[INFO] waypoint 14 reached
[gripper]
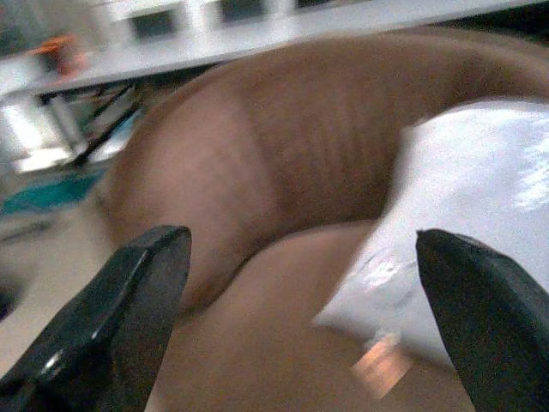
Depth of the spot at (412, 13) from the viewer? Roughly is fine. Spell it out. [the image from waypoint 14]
eight hundred eighty millimetres
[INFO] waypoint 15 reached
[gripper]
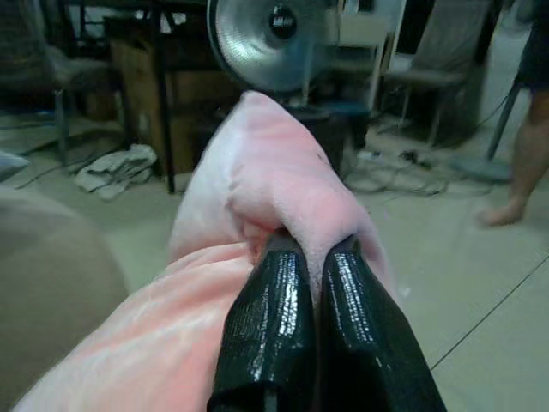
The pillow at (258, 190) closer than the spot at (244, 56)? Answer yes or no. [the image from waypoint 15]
yes
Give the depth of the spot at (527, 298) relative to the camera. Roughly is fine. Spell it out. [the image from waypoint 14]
sixty-five millimetres
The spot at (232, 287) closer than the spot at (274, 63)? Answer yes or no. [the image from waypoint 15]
yes
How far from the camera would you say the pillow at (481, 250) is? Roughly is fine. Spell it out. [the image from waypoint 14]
eighty millimetres
